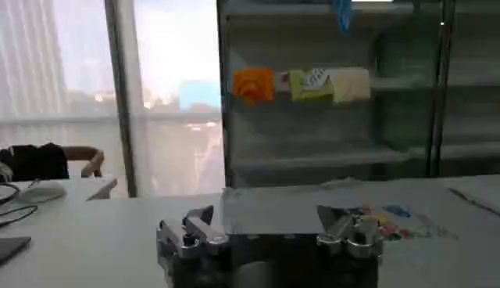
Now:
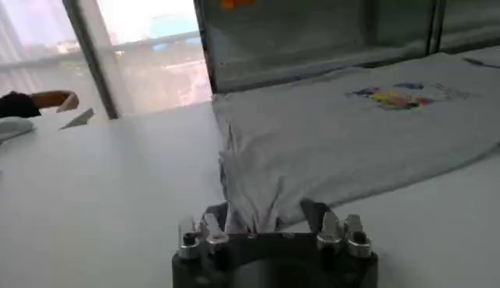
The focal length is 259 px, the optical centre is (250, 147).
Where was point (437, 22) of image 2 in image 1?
[436, 133]
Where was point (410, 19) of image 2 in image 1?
[413, 126]
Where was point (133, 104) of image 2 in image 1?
[151, 165]
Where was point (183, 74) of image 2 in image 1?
[202, 144]
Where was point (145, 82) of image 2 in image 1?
[167, 147]
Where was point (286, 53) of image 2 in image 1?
[298, 142]
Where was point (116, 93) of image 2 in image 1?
[138, 153]
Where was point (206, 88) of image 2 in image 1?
[221, 160]
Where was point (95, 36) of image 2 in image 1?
[132, 103]
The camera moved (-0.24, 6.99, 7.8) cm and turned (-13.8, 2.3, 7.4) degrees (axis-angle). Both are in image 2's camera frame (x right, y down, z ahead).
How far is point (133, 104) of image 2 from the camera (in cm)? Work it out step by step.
Match in image 1: (151, 165)
Lens distortion: small
With the camera's turn undone = (151, 165) rotated by (13.8, -2.3, -7.4) degrees = (137, 116)
Disparity in y = 116 - 104 = 12 px
Pixels from centre = 116 - 147 = -31 px
Depth = (focal length · move down - pixels from centre · move ahead) / disparity = (259 · 6.99 - (-31) · 7.8) / 12 = (1810.41 - (-241.8)) / 12 = 2052.21 / 12 = 171.0 cm
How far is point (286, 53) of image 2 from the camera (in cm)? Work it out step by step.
Match in image 1: (298, 142)
Lens distortion: small
With the camera's turn undone = (298, 142) rotated by (13.8, -2.3, -7.4) degrees = (284, 73)
Disparity in y = 73 - 53 = 20 px
Pixels from centre = 73 - 147 = -74 px
Depth = (focal length · move down - pixels from centre · move ahead) / disparity = (259 · 6.99 - (-74) · 7.8) / 20 = (1810.41 - (-577.2)) / 20 = 2387.61 / 20 = 119.4 cm
